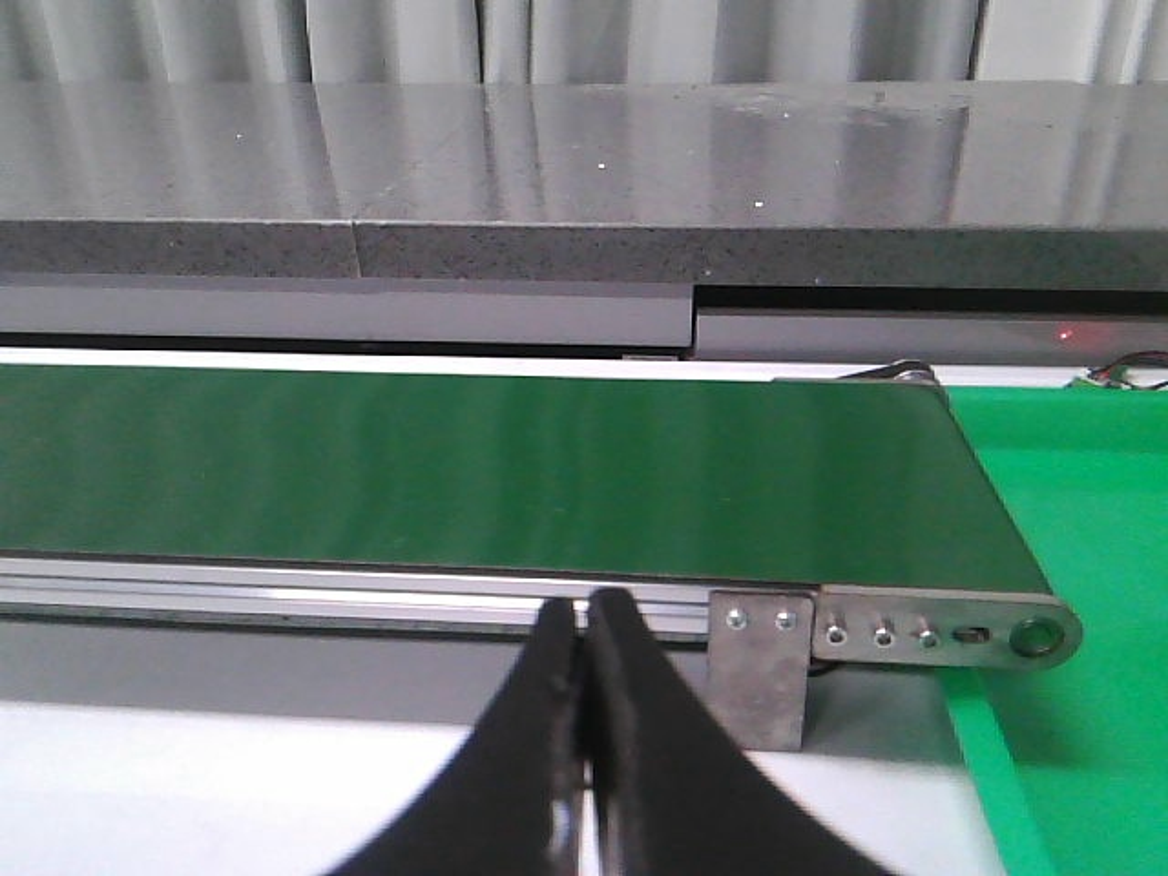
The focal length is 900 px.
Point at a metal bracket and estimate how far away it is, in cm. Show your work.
Position in the image: (760, 630)
Edges: (709, 669), (808, 671)
Span in pixels = √((808 - 709)² + (671 - 669)²) = 99 px
Real span ≈ 3.3 cm
Depth = focal length × real span / span in pixels = 900 × 3.3 / 99 = 30.0 cm
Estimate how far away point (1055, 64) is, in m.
1.02
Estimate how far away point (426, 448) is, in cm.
37.1
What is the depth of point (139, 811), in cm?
30.3
